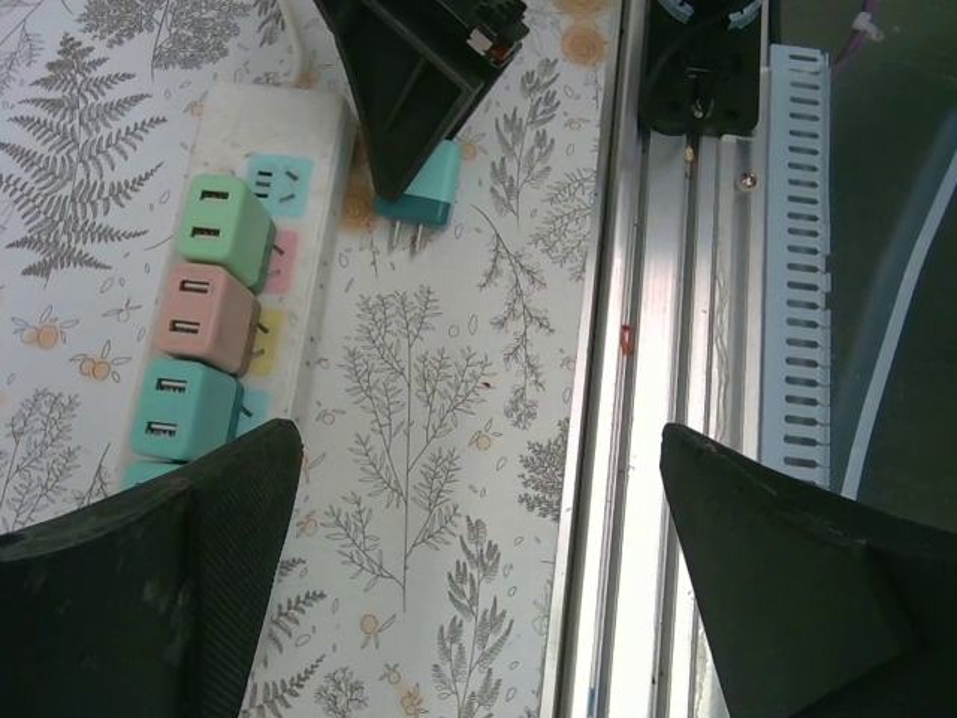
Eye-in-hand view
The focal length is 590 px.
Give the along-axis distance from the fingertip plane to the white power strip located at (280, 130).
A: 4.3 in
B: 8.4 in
B
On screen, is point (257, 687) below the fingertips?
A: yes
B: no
A
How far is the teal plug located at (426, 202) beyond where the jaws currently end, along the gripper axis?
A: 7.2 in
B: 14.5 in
A
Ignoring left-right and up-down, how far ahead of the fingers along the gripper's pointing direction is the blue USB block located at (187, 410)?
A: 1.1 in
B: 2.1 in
B
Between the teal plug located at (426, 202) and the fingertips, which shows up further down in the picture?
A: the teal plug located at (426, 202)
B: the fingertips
B
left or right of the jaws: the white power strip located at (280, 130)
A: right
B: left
B
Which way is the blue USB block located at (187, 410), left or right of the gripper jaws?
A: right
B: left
B
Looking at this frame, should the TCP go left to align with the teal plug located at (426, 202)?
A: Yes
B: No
A
